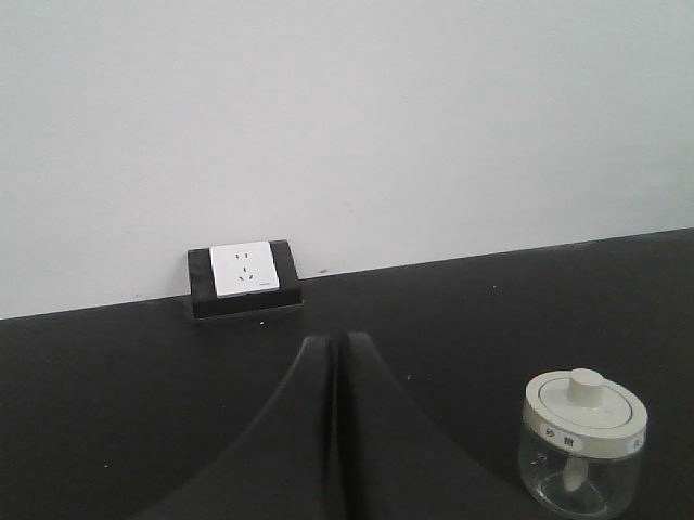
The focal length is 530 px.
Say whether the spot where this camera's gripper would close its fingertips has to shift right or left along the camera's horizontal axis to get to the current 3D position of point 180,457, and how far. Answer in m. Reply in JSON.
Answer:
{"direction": "left", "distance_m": 0.134}

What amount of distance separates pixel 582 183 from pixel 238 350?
685 mm

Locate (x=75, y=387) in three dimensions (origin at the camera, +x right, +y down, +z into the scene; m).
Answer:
(-0.276, 0.159, 0.563)

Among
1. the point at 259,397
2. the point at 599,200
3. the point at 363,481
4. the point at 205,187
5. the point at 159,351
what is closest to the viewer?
the point at 363,481

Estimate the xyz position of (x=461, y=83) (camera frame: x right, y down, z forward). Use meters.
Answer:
(0.191, -0.235, 0.823)

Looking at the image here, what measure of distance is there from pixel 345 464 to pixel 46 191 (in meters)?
0.719

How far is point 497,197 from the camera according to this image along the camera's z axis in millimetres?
915

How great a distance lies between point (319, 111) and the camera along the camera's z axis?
77.5cm

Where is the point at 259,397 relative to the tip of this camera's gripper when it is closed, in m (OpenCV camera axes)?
(-0.079, 0.134, 0.424)

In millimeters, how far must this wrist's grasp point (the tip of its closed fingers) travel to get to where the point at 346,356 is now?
19

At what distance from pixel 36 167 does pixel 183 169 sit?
0.181 metres

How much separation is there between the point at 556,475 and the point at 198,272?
1.720 ft

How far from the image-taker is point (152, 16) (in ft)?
2.200

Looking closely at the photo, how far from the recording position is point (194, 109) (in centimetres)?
72.4

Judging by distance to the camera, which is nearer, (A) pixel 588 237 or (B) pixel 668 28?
(B) pixel 668 28

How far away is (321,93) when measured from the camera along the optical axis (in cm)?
76.7

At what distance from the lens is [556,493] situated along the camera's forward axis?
0.380 m

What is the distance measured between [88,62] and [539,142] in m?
0.696

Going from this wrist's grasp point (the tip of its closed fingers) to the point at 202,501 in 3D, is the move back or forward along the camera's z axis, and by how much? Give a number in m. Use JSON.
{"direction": "back", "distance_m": 0.061}

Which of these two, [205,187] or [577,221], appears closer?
[205,187]

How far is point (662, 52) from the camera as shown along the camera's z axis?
0.905 meters

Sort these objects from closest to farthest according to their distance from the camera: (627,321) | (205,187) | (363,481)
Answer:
(363,481)
(627,321)
(205,187)

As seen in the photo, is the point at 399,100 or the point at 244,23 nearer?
the point at 244,23

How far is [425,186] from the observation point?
868 mm

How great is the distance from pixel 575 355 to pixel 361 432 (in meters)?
0.605

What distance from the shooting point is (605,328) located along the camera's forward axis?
67.0 centimetres

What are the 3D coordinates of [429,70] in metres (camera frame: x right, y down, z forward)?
(0.139, -0.248, 0.801)
